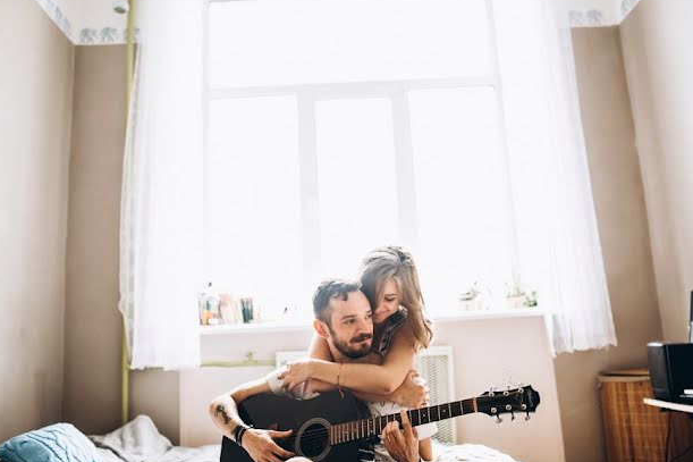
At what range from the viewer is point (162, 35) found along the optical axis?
9.91ft

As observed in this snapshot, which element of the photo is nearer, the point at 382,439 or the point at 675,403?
the point at 382,439

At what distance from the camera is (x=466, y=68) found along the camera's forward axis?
3.58 metres

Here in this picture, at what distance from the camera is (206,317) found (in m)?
3.12

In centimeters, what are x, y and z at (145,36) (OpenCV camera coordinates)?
(-103, -100, 303)

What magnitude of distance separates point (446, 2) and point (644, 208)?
173 cm

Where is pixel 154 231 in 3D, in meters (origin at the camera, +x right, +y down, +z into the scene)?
(-0.92, 0.00, 2.87)

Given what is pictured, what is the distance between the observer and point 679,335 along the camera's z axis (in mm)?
2870

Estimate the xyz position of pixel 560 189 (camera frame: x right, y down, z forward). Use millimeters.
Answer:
(1070, -210, 2921)

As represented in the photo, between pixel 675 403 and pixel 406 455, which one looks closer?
pixel 406 455

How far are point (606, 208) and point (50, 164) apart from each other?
2.86 metres

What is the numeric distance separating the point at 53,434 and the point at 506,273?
7.69ft

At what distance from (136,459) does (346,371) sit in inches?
50.3

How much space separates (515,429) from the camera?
2954 mm

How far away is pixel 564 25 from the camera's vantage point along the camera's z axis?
3.06m

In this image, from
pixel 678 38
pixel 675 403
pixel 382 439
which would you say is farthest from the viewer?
pixel 678 38

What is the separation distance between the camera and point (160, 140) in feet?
9.66

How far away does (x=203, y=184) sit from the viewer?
130 inches

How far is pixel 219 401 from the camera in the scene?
1.79 metres

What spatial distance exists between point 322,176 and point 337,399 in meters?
1.91

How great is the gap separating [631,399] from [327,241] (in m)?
1.72

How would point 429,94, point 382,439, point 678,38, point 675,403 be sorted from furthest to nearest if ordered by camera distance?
point 429,94 > point 678,38 > point 675,403 > point 382,439

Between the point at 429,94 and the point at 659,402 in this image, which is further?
the point at 429,94
